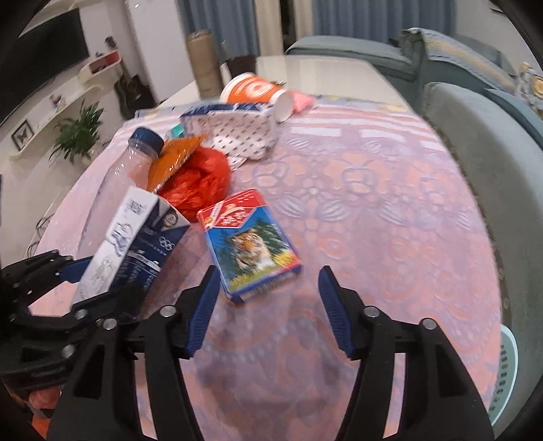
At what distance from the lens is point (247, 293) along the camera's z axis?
14.2 cm

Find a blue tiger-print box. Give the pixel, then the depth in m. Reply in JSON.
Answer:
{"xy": [251, 241], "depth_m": 0.160}

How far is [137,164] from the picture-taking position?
0.160 m

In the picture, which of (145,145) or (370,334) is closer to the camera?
(370,334)

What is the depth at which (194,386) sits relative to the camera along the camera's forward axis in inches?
4.29

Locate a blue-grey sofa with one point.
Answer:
[492,142]

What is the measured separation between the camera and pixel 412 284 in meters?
0.135

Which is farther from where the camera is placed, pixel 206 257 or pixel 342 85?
pixel 342 85

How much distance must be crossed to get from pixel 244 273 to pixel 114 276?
93 mm

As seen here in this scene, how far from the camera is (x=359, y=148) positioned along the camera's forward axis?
0.244 meters

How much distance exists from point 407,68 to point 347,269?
121.5cm

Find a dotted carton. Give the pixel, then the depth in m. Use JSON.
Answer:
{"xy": [238, 132], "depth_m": 0.239}

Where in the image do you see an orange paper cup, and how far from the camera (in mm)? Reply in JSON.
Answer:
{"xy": [258, 92], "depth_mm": 281}

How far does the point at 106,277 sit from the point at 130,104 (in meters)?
2.248

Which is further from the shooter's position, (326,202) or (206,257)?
(326,202)

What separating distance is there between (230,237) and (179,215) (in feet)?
0.153

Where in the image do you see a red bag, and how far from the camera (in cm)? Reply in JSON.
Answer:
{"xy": [200, 180], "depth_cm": 19.1}

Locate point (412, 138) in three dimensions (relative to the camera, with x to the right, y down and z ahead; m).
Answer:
(0.216, -0.125, 0.249)

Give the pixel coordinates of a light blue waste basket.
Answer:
(506, 373)

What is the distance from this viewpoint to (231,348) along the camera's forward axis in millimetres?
128

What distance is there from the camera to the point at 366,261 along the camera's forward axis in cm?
15.5

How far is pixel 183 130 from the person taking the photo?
0.265 meters

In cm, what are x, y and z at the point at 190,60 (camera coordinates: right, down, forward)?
(-19.2, -38.0, 36.3)
